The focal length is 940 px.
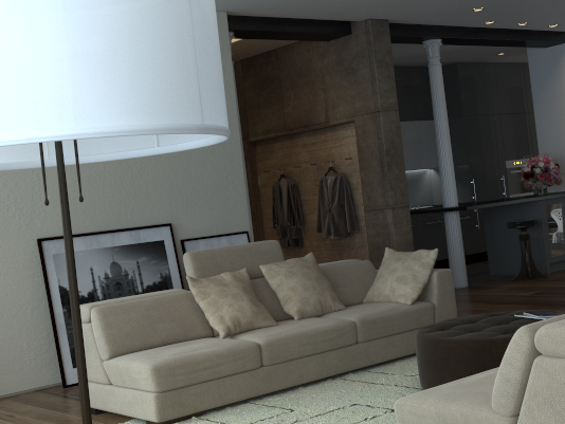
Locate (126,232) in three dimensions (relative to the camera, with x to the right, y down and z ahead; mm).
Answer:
(-1275, 162, 7757)

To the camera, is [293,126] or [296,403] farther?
[293,126]

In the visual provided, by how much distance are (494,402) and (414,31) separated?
7.55 m

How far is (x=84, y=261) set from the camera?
748 cm

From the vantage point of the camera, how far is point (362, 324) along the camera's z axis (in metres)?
6.34

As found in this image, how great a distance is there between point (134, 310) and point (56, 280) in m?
1.53

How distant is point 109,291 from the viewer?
7.55m

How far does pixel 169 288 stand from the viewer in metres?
7.87

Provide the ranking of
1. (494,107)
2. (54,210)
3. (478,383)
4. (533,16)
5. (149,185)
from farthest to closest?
(494,107), (533,16), (149,185), (54,210), (478,383)

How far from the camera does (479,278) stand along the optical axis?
455 inches

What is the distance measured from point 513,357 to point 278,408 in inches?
96.6

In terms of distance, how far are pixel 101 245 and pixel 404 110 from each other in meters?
7.03

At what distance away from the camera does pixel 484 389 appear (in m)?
3.70

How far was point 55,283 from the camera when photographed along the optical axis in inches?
288

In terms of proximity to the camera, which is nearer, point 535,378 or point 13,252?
point 535,378

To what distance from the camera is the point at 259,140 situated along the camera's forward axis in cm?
1130

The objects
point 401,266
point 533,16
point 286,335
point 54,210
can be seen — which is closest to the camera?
point 286,335

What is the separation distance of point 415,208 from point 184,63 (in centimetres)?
1159

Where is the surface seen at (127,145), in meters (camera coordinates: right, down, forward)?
(-0.37, -0.16, 2.27)

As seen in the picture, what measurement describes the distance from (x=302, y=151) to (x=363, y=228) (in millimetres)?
1303

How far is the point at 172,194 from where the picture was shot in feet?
26.5

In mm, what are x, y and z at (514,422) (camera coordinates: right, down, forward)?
(826, 748, 3337)

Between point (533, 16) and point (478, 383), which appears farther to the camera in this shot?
point (533, 16)
